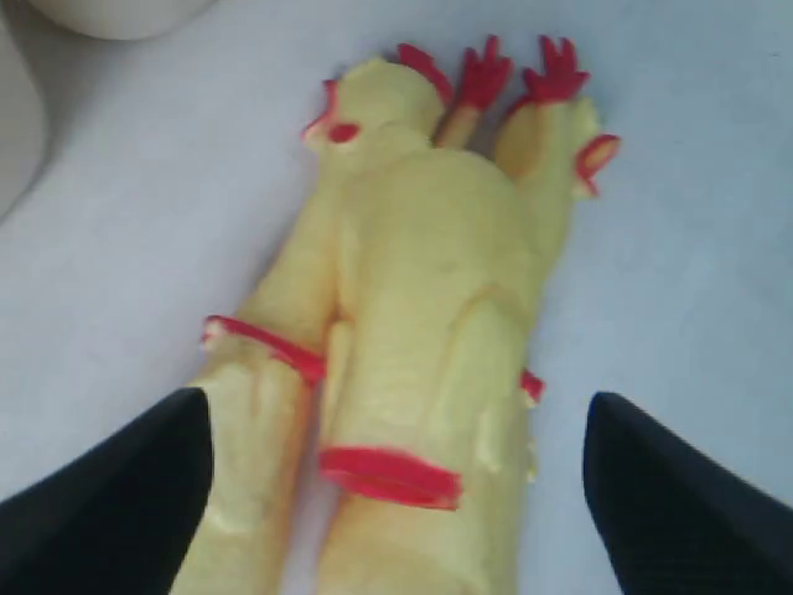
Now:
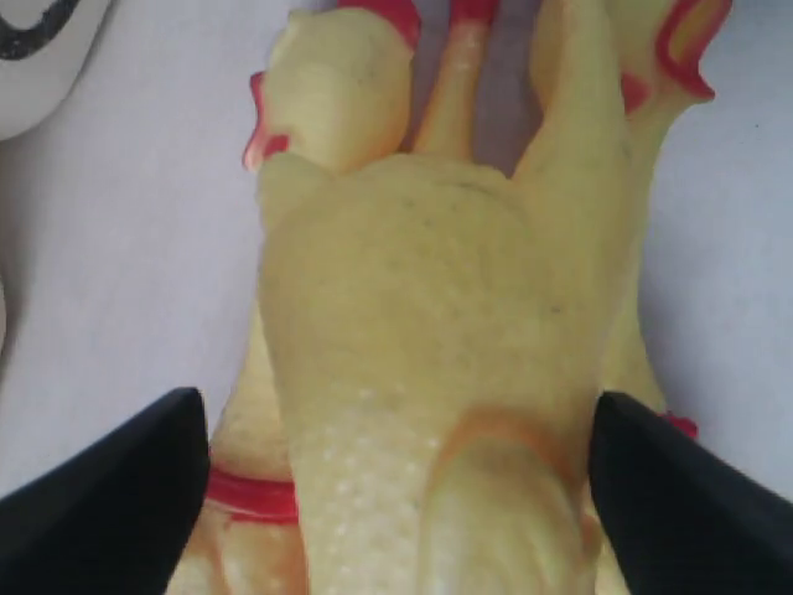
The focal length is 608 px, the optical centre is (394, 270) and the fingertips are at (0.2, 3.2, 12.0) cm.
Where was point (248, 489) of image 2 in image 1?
[282, 342]
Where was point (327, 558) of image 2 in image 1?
[380, 353]
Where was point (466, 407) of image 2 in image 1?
[489, 280]
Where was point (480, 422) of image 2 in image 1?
[495, 290]
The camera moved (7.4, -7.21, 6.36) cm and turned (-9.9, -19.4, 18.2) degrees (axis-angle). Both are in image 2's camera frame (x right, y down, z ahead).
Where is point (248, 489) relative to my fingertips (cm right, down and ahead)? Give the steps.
Match in image 1: (282, 342)
Lens distortion: small
With the camera's turn undone = (282, 342) rotated by (9.9, 19.4, -18.2) degrees = (498, 236)
Disparity in y = 236 - 489 = -253 px
Pixels from centre = 236 - 270 = -34 px
Depth = (focal length * move down - pixels from centre * move ahead) / disparity = (608 * (-7.21) - (-34) * 6.36) / (-253) = (-4383.68 - (-216.24)) / (-253) = -4167.44 / (-253) = 16.5 cm
Right of the camera = (x - centre x) * depth / focal length = (248 - 394) * 16.5 / 608 = -4.0 cm
Down from the camera = (y - centre y) * depth / focal length = (489 - 270) * 16.5 / 608 = 5.9 cm
From the fingertips = (right, down, depth) - fingertips = (-4.0, 5.9, 16.5) - (0.2, 3.2, 12.0) = (-4.2, 2.7, 4.5) cm
Would the fingertips close on that exact spot? no
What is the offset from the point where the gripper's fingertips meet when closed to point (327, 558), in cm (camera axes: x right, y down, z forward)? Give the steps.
Match in image 1: (380, 353)
Lens distortion: small
With the camera's turn undone = (380, 353) rotated by (9.9, 19.4, -18.2) degrees = (600, 216)
Disparity in y = 216 - 558 = -342 px
Pixels from centre = 216 - 270 = -54 px
Depth = (focal length * move down - pixels from centre * move ahead) / disparity = (608 * (-7.21) - (-54) * 6.36) / (-342) = (-4383.68 - (-343.44)) / (-342) = -4040.24 / (-342) = 11.8 cm
Right of the camera = (x - centre x) * depth / focal length = (327 - 394) * 11.8 / 608 = -1.3 cm
Down from the camera = (y - centre y) * depth / focal length = (558 - 270) * 11.8 / 608 = 5.6 cm
From the fingertips = (right, down, depth) - fingertips = (-1.3, 5.6, 11.8) - (0.2, 3.2, 12.0) = (-1.5, 2.4, -0.2) cm
Would the fingertips close on that exact spot? no
